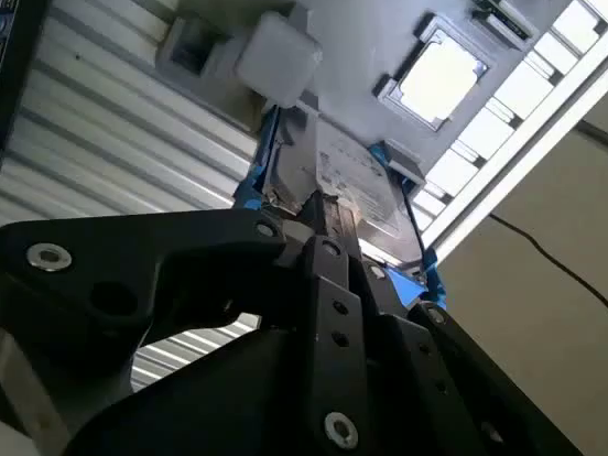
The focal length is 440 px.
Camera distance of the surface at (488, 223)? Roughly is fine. 1.34 m
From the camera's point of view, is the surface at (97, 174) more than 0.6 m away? nope
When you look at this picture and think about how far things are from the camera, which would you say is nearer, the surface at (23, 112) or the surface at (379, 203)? the surface at (379, 203)
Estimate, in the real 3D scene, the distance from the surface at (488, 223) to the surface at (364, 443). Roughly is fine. 1.40 m
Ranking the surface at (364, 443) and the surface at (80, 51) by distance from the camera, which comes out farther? the surface at (80, 51)
